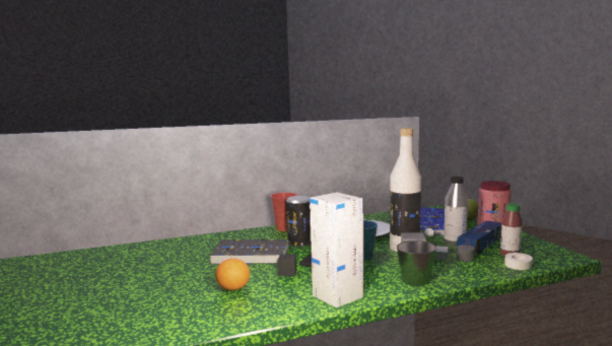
| viewer distance to the spot at (348, 166) | 1.793m |
| the cylinder at (466, 253) depth estimate | 1.133m |
| lens-to-bottle at (455, 212) distance | 1.227m |
| range to the cube at (287, 265) | 1.092m |
| more remote of the spot at (228, 305) and the spot at (504, 190) | The spot at (504, 190) |
| foreground pick, the spot at (343, 304) vs the spot at (300, 216) | The spot at (343, 304) |
